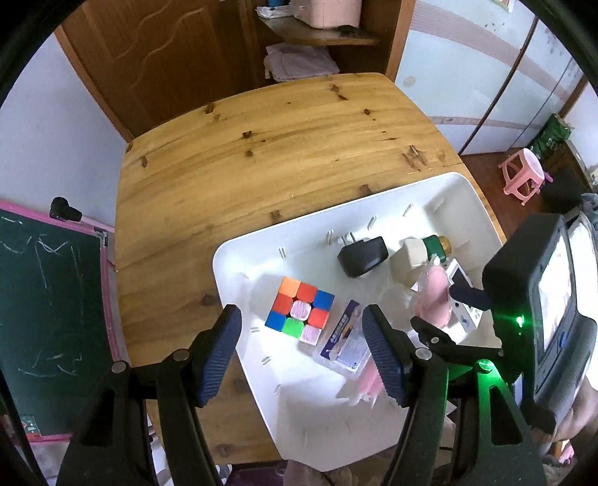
Straight-line distance, the wooden bench at column 261, row 149 to pixel column 361, row 384?
a. 23 centimetres b. 37 centimetres
Answer: b
How much farther than pixel column 361, row 384 is pixel column 219, row 222 from the camera?
a. 2 centimetres b. 9 centimetres c. 4 centimetres d. 1 centimetre
Answer: b
How far apart are pixel column 362, row 269 and pixel column 219, row 222 in real space, point to point?
a. 14 centimetres b. 21 centimetres
Answer: b
Checking: how far is the wooden bench at column 261, row 149 from my camera right now?
a. 24 centimetres b. 35 centimetres c. 16 centimetres
Answer: b
I'd like to know which is nearer the camera: pixel column 162, row 95 or pixel column 224, row 424.
a. pixel column 224, row 424 b. pixel column 162, row 95
Answer: a
